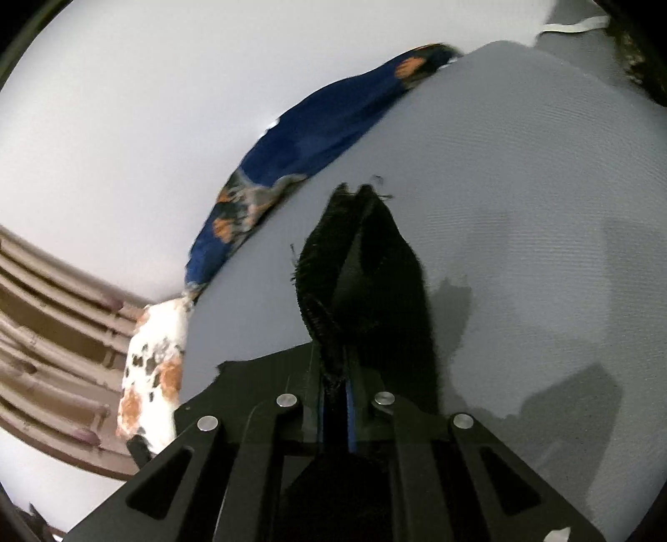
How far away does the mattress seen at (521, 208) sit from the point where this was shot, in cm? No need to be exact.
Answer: 17 cm.
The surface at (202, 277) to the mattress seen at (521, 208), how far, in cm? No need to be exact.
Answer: About 83 cm.
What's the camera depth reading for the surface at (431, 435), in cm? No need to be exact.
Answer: The depth is 6 cm.
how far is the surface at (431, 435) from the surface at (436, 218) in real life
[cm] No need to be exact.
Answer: 22 cm or so.
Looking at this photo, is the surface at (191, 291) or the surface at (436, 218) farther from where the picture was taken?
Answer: The surface at (191, 291), by depth.
